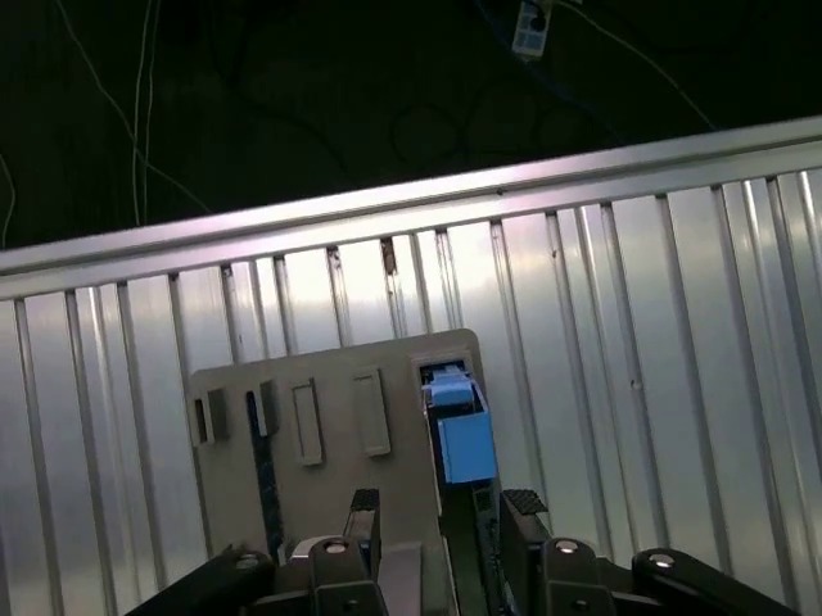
Input: Set the gripper width for the disk: how wide is it in inches? Number only.
Output: 0.9
Input: Camera distance of the disk in inches? Number only.
Output: 8.0
